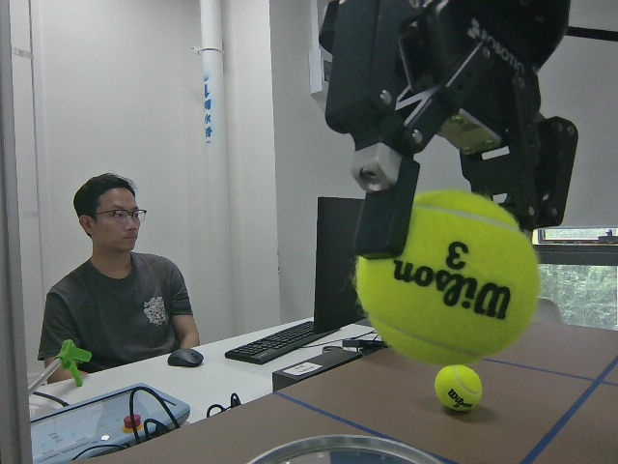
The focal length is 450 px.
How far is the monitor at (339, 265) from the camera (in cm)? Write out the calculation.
Actual size ≈ 31.7 cm
Endpoints: (339, 197), (339, 327)
Size in pixels = 327 - 197 = 130 px
Depth = focal length · actual size / size in pixels = 450 · 31.7 / 130 = 109.7 cm
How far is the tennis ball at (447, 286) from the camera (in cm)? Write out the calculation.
Actual size ≈ 7.3 cm
Endpoints: (392, 347), (512, 217)
Size in pixels = √((512 - 392)² + (347 - 217)²) = 177 px
Depth = focal length · actual size / size in pixels = 450 · 7.3 / 177 = 18.6 cm
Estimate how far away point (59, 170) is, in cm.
230.9
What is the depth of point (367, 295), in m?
0.187
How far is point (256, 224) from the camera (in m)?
2.576
